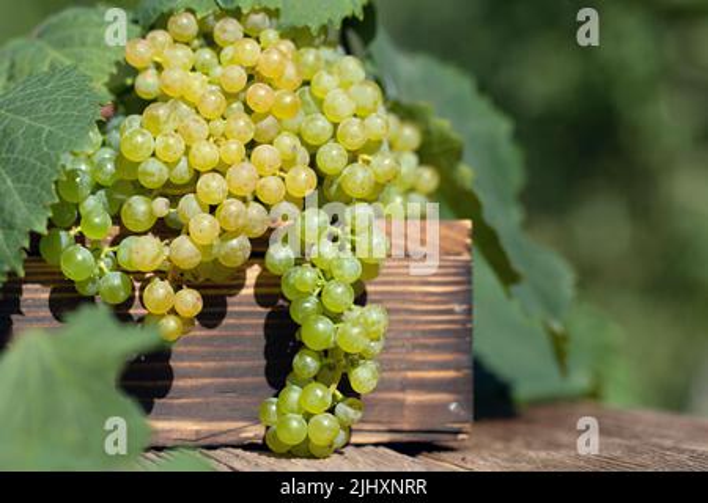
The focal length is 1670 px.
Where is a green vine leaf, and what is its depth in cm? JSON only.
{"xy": [486, 178], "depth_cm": 87.2}
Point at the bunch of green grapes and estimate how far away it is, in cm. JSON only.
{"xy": [239, 187], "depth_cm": 63.5}
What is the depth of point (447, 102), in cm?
90.3
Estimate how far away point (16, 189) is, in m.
0.611
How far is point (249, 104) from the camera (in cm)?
65.5
